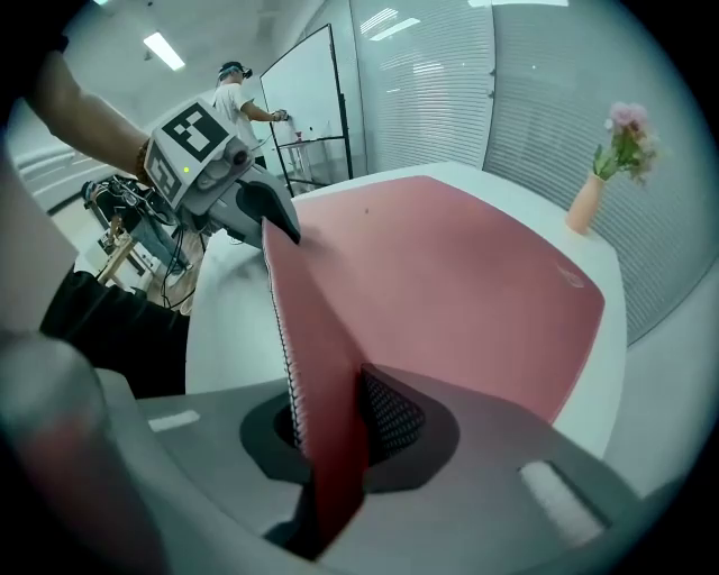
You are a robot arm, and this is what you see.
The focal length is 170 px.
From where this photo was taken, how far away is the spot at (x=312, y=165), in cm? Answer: 212.1
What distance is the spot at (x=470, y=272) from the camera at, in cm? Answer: 15.3
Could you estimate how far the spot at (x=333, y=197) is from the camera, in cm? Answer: 32.5
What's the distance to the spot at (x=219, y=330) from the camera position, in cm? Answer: 15.8
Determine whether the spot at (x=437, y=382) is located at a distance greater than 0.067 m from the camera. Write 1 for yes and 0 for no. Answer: 1
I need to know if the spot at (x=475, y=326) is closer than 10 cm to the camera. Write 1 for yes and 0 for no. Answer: 0
